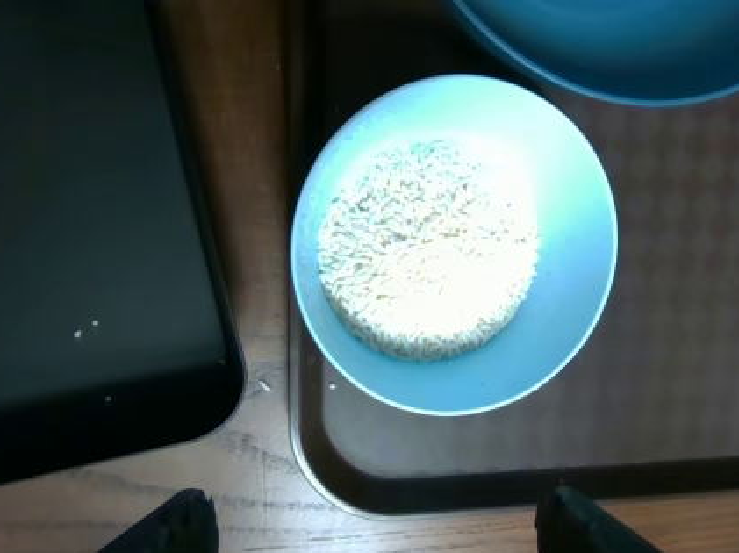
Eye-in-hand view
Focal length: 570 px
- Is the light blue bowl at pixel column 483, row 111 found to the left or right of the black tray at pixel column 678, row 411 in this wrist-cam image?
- Left.
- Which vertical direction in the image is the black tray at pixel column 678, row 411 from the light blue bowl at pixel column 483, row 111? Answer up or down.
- Down.
